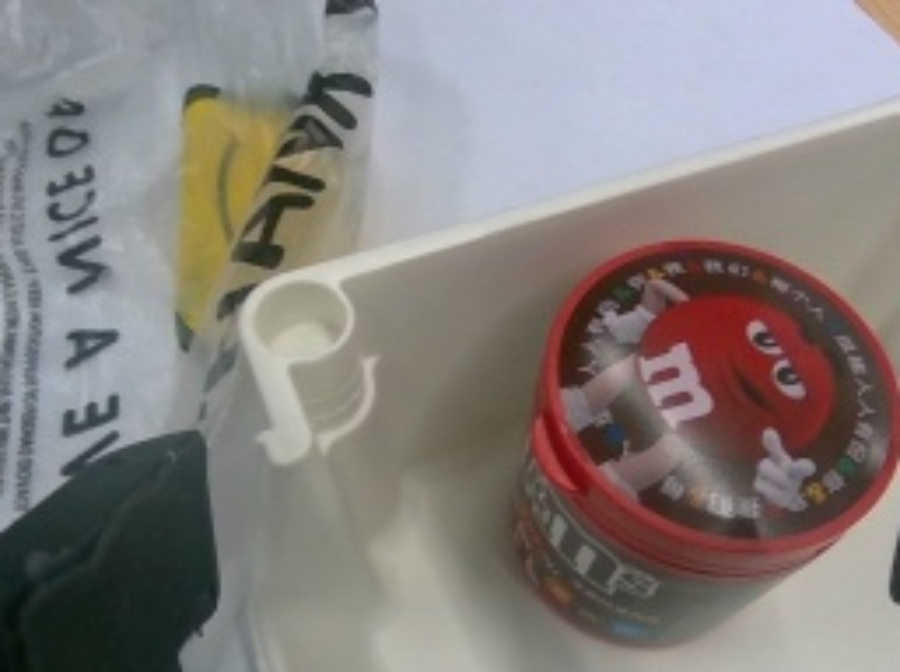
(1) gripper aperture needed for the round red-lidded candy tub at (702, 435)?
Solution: 6.0cm
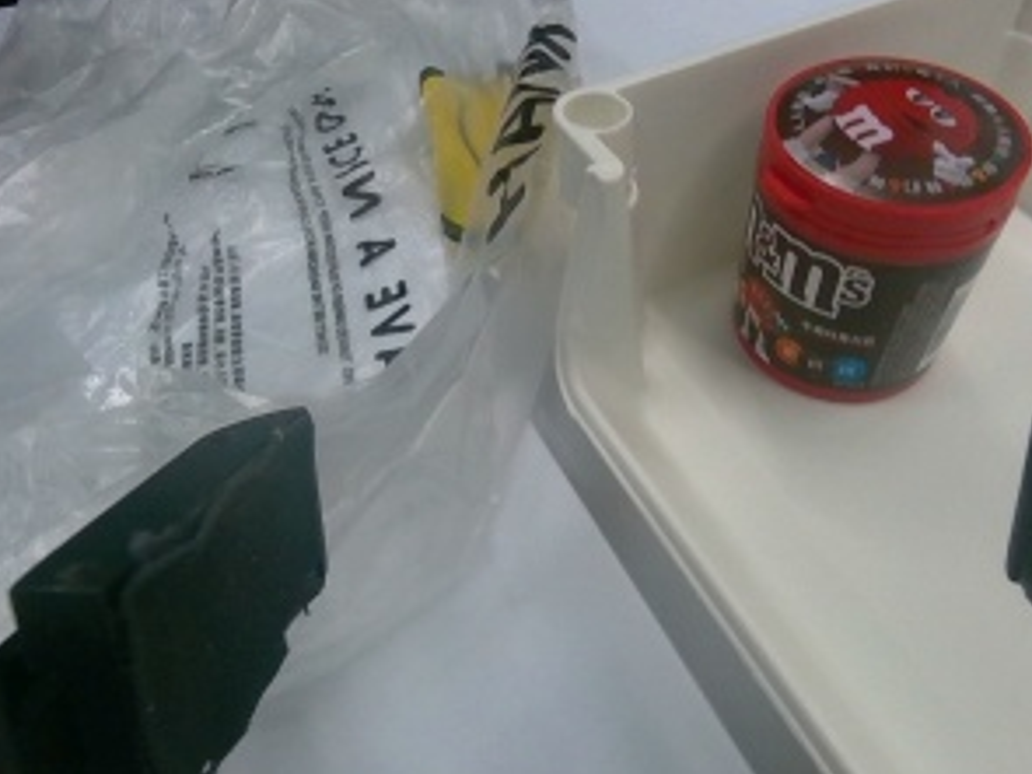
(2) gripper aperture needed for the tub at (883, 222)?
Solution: 5.9cm
